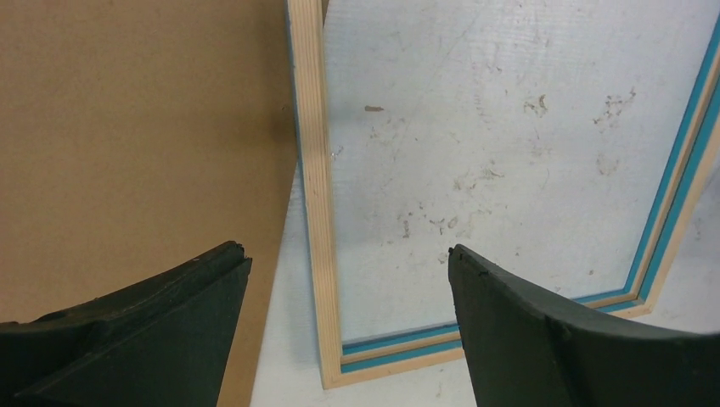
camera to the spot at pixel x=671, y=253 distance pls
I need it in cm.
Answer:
Around 35.6 centimetres.
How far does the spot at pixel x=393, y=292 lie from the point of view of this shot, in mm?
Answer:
Around 307 millimetres.
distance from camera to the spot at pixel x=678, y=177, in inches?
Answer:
Around 12.8 inches.
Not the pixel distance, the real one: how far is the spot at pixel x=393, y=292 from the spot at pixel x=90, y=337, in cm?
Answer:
Around 25.9 centimetres.
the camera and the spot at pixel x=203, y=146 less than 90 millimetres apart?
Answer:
Nope.
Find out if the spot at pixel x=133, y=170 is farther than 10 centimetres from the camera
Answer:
Yep.
